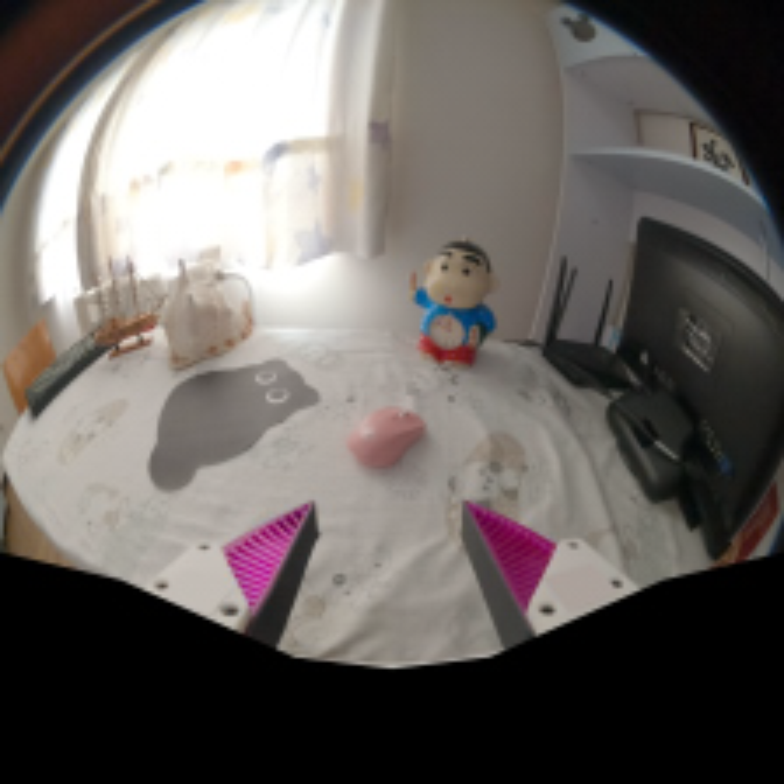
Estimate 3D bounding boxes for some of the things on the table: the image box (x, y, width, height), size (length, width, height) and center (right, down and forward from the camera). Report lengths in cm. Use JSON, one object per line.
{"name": "pink computer mouse", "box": [346, 406, 78, 63], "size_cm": [8.8, 5.8, 3.2], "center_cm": [-0.7, 5.7, 37.6]}

